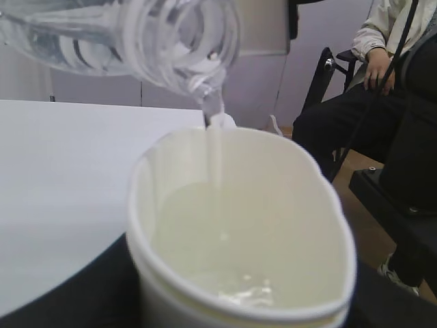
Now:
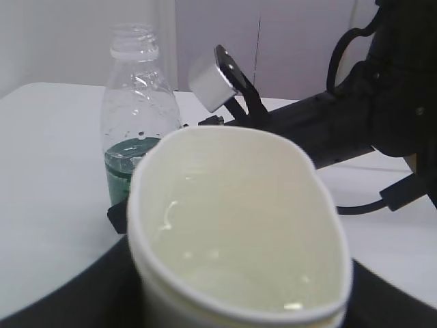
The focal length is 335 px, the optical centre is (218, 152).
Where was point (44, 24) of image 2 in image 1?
out of view
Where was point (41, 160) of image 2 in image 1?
out of view
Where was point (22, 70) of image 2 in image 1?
out of view
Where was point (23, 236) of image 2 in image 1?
out of view
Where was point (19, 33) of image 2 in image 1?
out of view
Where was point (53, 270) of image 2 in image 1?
out of view
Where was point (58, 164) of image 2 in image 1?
out of view
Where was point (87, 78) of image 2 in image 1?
out of view
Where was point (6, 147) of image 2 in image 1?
out of view
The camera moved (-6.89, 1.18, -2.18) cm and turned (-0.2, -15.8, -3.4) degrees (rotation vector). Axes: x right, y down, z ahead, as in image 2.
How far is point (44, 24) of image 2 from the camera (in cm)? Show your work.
Same point in image 1: out of view, so can't triangulate
Depth ≈ 60.4 cm
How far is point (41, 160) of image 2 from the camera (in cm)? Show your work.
Same point in image 1: out of view, so can't triangulate
Depth ≈ 38.1 cm
